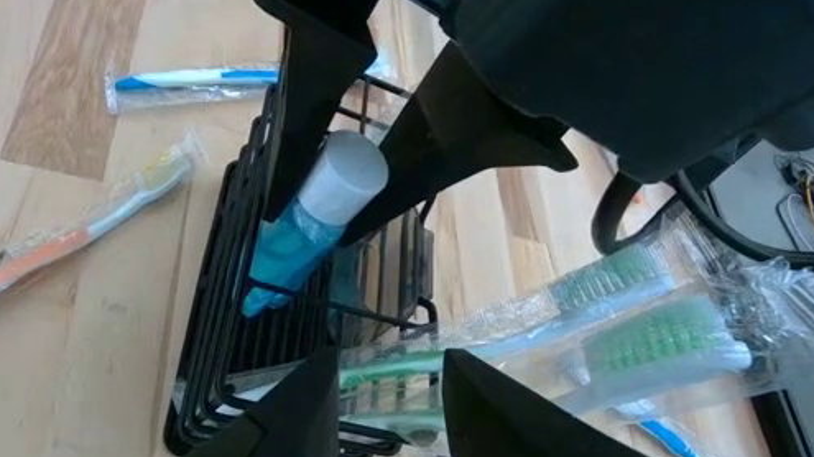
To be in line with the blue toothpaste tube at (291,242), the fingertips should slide 3 cm left.
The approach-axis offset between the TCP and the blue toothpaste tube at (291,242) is 7 cm.
